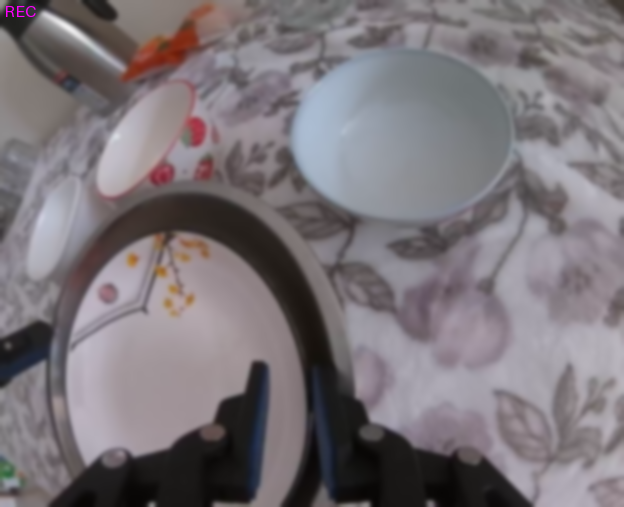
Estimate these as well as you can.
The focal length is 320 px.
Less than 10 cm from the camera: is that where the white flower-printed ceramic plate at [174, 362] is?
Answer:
no
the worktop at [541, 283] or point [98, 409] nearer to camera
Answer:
the worktop at [541, 283]
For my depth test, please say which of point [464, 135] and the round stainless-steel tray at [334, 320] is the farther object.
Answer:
point [464, 135]
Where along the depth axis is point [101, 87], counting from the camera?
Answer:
34.8 cm
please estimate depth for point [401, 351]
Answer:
16.2 cm
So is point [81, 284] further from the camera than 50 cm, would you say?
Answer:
no
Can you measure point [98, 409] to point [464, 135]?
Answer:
28.7 cm
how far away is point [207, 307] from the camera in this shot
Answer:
16.8 cm
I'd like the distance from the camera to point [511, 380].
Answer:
13.5 cm
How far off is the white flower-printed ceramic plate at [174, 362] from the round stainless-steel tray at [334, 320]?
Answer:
11.1 cm
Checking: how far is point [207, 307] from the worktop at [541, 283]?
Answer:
18.6 cm
